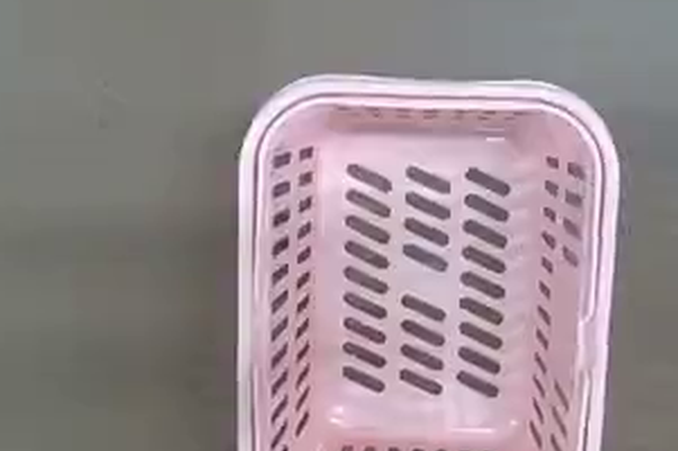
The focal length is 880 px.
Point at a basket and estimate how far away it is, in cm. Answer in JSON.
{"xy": [429, 224], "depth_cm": 61.0}
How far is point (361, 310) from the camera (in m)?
0.622
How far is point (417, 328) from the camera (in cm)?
62.2
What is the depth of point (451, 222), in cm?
60.9
